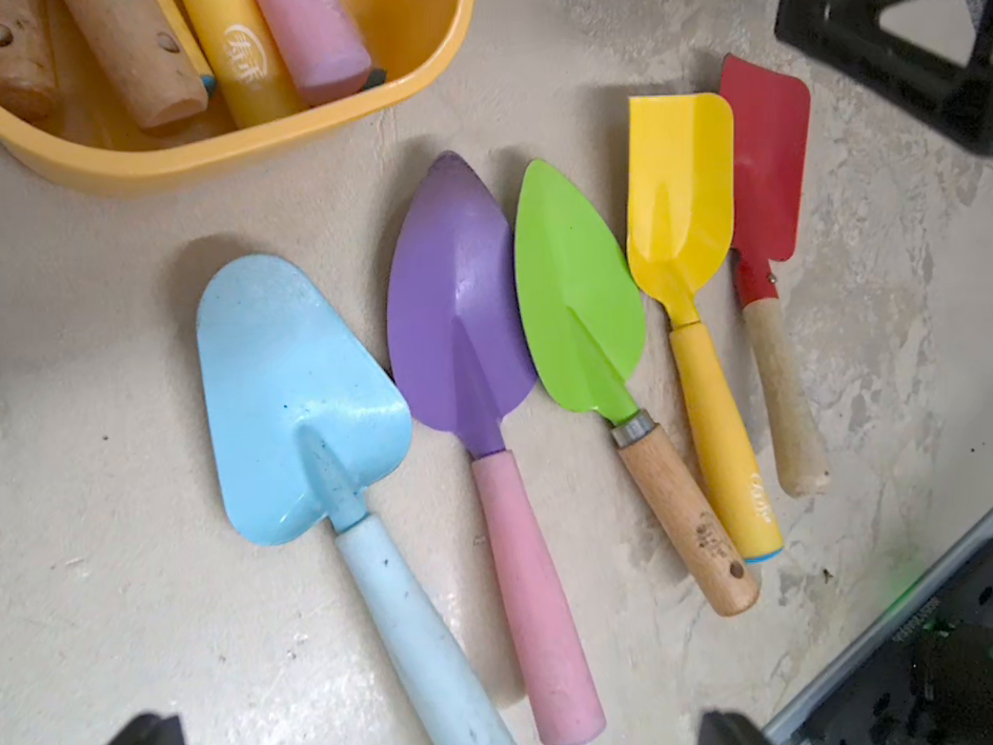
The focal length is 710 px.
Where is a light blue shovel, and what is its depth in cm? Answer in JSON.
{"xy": [312, 429], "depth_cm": 24.9}
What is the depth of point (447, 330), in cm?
27.5
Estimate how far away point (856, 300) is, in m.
0.402
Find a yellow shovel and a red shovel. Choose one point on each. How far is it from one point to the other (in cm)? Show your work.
Yellow shovel: at (677, 223), depth ≈ 32.7 cm
Red shovel: at (768, 96), depth ≈ 36.1 cm
Difference in the image plane ≈ 8.8 cm
Depth difference = 36.1 - 32.7 = 3.4 cm
Total distance = √(difference in the image plane² + depth difference²) = √(8.8² + 3.4²) = 9.4 cm
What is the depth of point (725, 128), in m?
0.334
